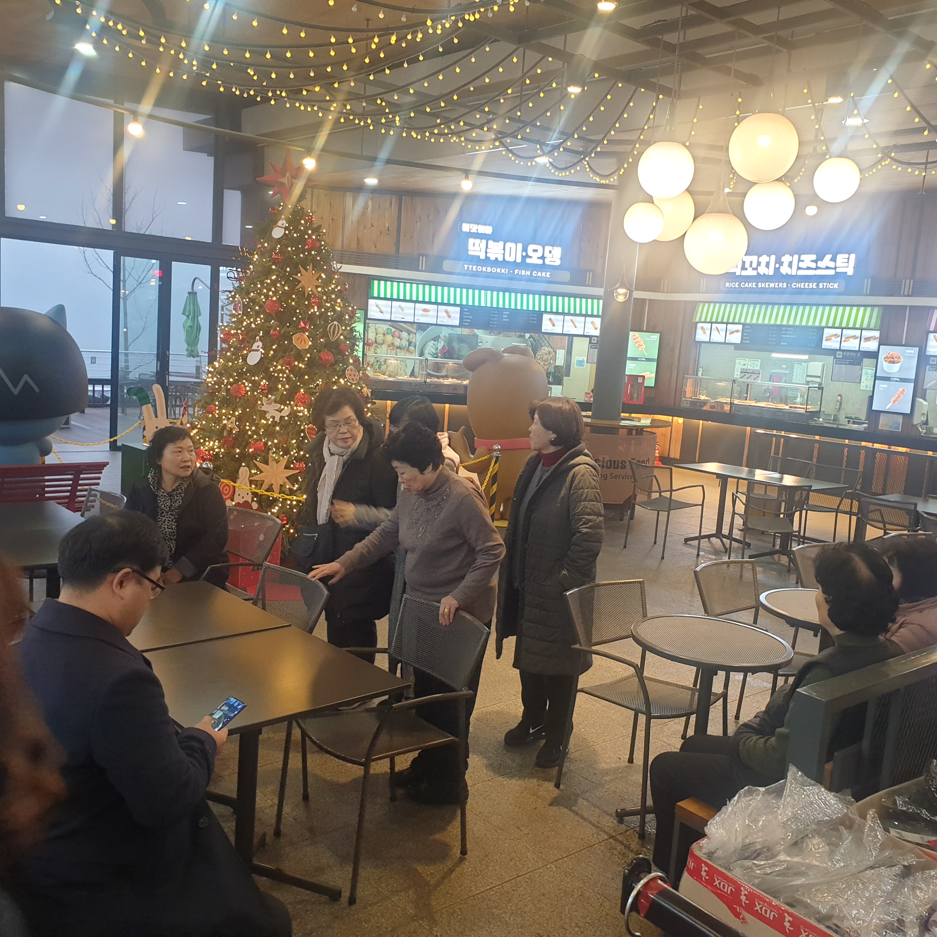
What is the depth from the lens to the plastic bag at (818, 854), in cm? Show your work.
Edge pixels: (728, 868), (919, 857)
True span parallel to the image plane ~ 36.7 cm
Apparent span = sqrt((919 - 728)**2 + (868 - 857)**2) = 191 px
Focal length ~ 940 px
Distance = focal length * true span / apparent span = 940 * 36.7 / 191 = 180.6 cm
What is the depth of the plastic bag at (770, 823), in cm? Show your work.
Edge pixels: (705, 854), (852, 798)
True span parallel to the image plane ~ 35.5 cm
Apparent span = sqrt((852 - 705)**2 + (854 - 798)**2) = 157 px
Distance = focal length * true span / apparent span = 940 * 35.5 / 157 = 212.5 cm
